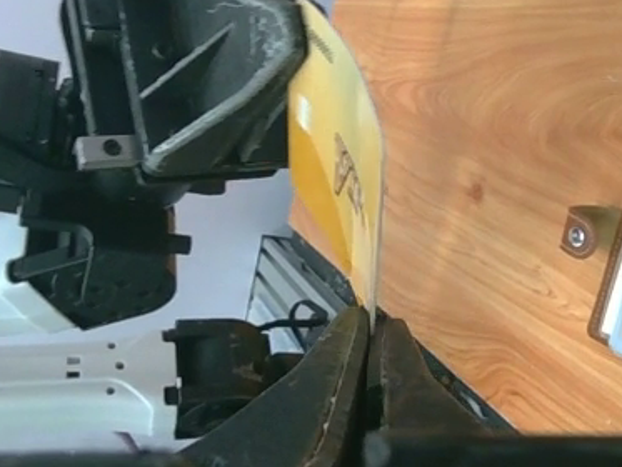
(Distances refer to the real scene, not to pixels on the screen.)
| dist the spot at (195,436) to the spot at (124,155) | 31.9 cm |
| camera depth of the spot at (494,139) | 44.4 cm |
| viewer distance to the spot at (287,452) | 7.7 cm |
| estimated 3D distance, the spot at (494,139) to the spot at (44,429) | 34.8 cm |
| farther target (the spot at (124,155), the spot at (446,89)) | the spot at (446,89) |
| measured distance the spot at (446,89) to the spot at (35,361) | 33.6 cm |
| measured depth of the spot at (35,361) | 49.8 cm |
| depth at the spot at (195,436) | 51.1 cm |
